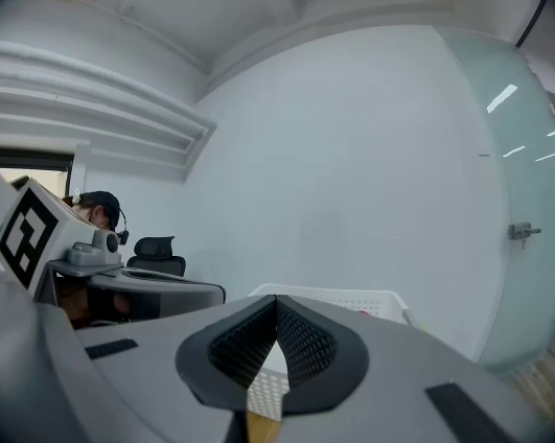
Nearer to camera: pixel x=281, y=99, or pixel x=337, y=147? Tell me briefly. Pixel x=337, y=147 is nearer the lens.
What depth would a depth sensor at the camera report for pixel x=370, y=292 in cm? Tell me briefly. Estimated at 33.8 cm.
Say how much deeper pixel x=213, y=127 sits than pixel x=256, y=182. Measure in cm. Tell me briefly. Looks like 17.3 cm.
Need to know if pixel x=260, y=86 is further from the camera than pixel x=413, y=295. Yes
